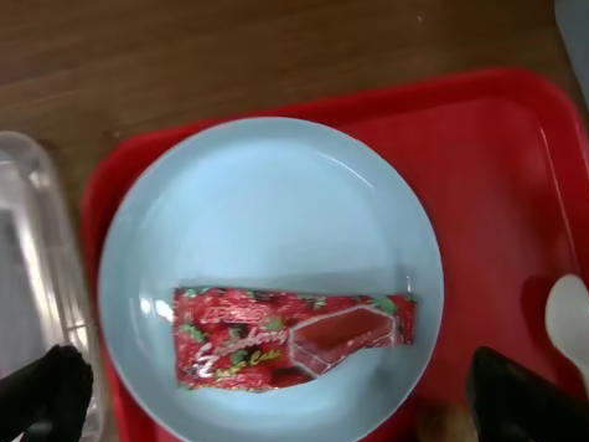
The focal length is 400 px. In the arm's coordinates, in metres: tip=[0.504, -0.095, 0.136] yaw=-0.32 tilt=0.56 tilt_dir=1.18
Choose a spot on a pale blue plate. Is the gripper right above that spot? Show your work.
Pale blue plate: at (278, 205)
Spot straight below the gripper: (265, 307)
Offset right in the image ≈ 0.007 m
Offset up in the image ≈ 0.059 m
Image right, in the arm's axes = (cos(yaw), sin(yaw)) = (cos(-0.32), sin(-0.32)) = (0.949, -0.315)
Image up, in the arm's axes = (-sin(yaw), cos(yaw)) = (0.315, 0.949)
Move = offset right × image right + offset up × image up = 0.007 × (0.949, -0.315) + 0.059 × (0.315, 0.949) = (0.025, 0.054) m
Target = tip + move = (0.504, -0.095) + (0.025, 0.054) = (0.529, -0.041) m
Distance to move = √(0.025² + 0.054²) = 0.060 m
Lined up (within 0.02 m)? 0.060 ≥ 0.02, so no
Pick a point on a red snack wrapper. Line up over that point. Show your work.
Red snack wrapper: at (296, 335)
Spot straight below the gripper: (265, 307)
Offset right in the image ≈ 0.018 m
Offset up in the image ≈ -0.016 m
Image right, in the arm's axes = (cos(yaw), sin(yaw)) = (cos(-0.32), sin(-0.32)) = (0.949, -0.315)
Image up, in the arm's axes = (-sin(yaw), cos(yaw)) = (0.315, 0.949)
Move = offset right × image right + offset up × image up = 0.018 × (0.949, -0.315) + (-0.016) × (0.315, 0.949) = (0.012, -0.021) m
Target = tip + move = (0.504, -0.095) + (0.012, -0.021) = (0.516, -0.116) m
Distance to move = √(0.012² + (-0.021)²) = 0.024 m
Already lined up (within 0.02 m)? 0.024 ≥ 0.02, so no
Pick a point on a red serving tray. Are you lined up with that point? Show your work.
Red serving tray: at (482, 149)
Spot straight below the gripper: (265, 307)
Offset right in the image ≈ 0.136 m
Offset up in the image ≈ 0.098 m
Image right, in the arm's axes = (cos(yaw), sin(yaw)) = (cos(-0.32), sin(-0.32)) = (0.949, -0.315)
Image up, in the arm's axes = (-sin(yaw), cos(yaw)) = (0.315, 0.949)
Move = offset right × image right + offset up × image up = 0.136 × (0.949, -0.315) + 0.098 × (0.315, 0.949) = (0.160, 0.050) m
Target = tip + move = (0.504, -0.095) + (0.160, 0.050) = (0.664, -0.045) m
Distance to move = √(0.160² + 0.050²) = 0.168 m
Lined up (within 0.02 m)? 0.168 ≥ 0.02, so no
